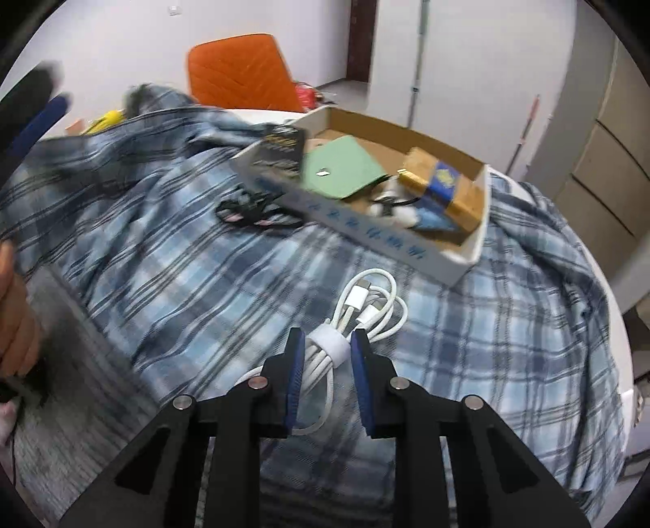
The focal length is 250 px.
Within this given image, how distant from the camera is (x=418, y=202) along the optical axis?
0.686 ft

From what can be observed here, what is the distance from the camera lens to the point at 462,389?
14.6cm

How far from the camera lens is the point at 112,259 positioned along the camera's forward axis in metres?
0.194

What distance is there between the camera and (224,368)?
149 mm

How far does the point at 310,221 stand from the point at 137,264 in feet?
0.568

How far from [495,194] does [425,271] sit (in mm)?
192

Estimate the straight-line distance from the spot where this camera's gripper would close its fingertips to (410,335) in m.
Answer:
0.076

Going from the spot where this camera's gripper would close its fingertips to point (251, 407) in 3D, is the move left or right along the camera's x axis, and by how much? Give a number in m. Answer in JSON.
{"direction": "left", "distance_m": 0.023}

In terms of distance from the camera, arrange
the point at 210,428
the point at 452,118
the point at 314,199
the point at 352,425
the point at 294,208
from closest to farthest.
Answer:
1. the point at 210,428
2. the point at 352,425
3. the point at 314,199
4. the point at 294,208
5. the point at 452,118

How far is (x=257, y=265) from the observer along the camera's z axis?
0.656 ft

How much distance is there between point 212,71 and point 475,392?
98.7 cm

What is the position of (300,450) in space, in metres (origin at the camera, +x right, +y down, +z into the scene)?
(-0.014, 0.109, 0.124)

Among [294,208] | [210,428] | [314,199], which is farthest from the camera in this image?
[294,208]

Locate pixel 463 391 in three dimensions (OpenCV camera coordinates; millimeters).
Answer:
(101, 87, 145)

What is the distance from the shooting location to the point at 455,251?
0.217 m

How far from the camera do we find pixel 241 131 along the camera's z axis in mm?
296

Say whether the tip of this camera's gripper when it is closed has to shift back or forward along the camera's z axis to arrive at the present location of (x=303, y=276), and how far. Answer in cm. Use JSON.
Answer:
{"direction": "forward", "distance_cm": 6.3}

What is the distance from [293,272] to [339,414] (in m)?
0.110

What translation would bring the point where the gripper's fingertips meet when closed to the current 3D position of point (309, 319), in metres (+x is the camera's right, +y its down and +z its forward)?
(-0.011, -0.003, 0.046)

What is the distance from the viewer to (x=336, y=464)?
0.119 meters

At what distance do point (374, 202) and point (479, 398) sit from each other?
19.6 cm

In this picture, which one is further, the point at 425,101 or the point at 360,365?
the point at 425,101

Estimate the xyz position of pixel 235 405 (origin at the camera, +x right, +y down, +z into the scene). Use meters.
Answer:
(-0.027, 0.041, 0.065)

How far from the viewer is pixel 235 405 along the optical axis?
0.214ft

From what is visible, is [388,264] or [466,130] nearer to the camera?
[388,264]

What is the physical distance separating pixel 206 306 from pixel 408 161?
0.210 meters

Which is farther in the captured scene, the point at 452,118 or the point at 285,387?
the point at 452,118
